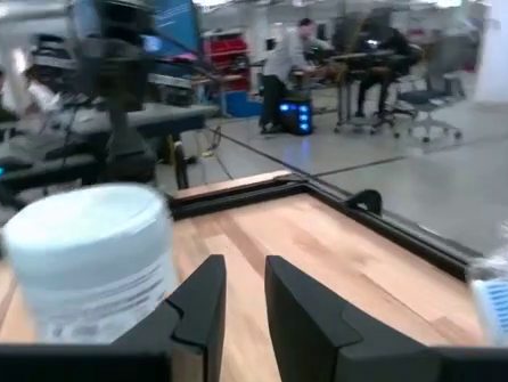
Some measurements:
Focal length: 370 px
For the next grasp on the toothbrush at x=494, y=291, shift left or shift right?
right

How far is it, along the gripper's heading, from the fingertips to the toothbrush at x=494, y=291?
55 millimeters

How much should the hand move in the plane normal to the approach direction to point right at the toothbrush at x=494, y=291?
127 millimeters right; 44 millimeters down

